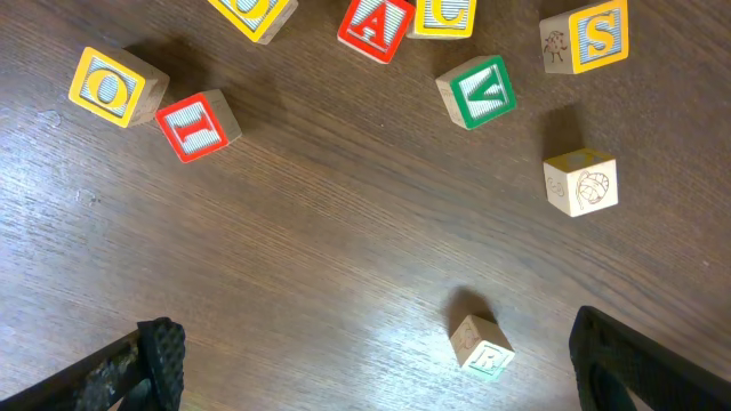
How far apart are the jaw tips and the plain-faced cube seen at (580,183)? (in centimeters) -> about 18.7 centimeters
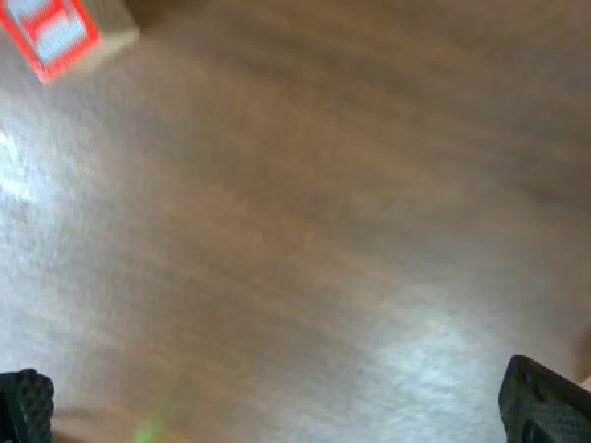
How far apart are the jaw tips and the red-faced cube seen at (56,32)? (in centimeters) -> about 12.9 centimeters
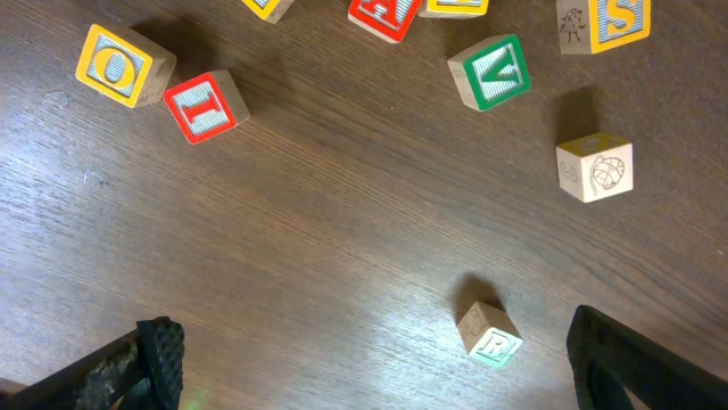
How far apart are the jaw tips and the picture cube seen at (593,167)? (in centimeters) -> about 18.9 centimeters
